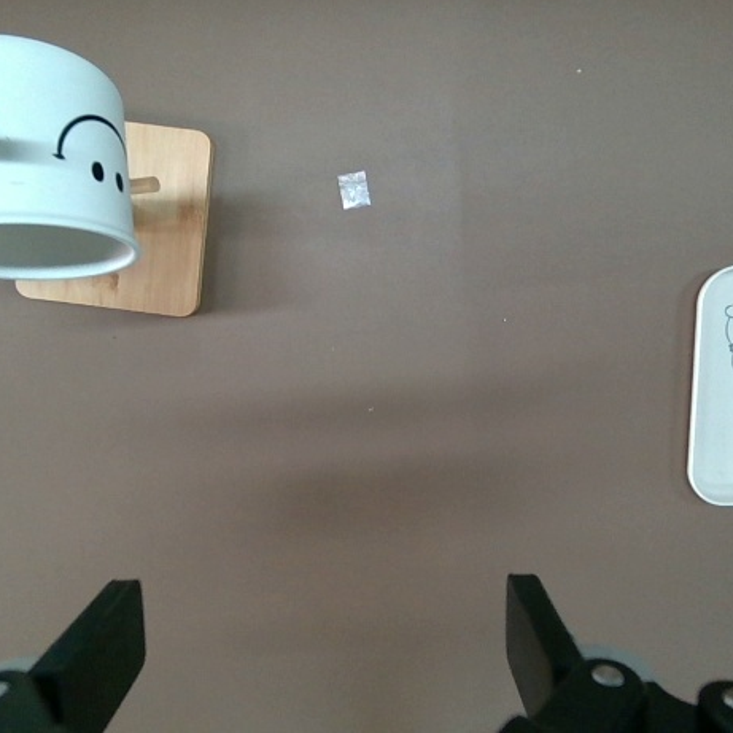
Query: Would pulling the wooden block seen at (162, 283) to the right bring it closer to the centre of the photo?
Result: yes
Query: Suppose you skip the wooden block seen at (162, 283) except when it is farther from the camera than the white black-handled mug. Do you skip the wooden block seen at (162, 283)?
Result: no
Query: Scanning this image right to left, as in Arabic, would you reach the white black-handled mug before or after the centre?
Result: after
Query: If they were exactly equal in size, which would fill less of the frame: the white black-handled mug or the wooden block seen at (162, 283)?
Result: the wooden block
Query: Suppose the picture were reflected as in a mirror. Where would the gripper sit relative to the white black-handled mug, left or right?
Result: left
